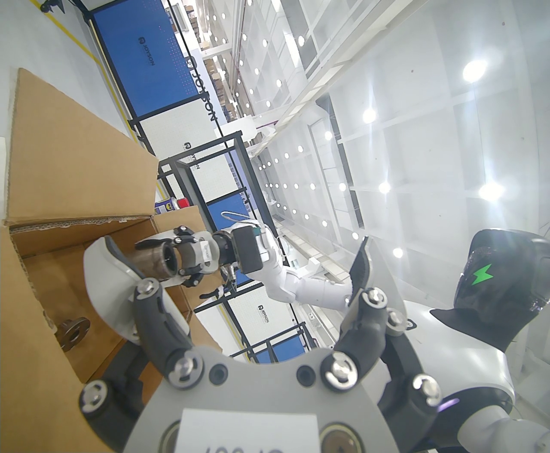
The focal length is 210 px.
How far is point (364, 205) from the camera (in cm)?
608.5
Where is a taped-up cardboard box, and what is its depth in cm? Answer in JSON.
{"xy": [80, 181], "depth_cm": 20.9}
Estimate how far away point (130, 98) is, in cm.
254.4
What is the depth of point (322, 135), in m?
6.674
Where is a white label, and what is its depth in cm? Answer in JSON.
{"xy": [205, 247], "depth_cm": 33.6}
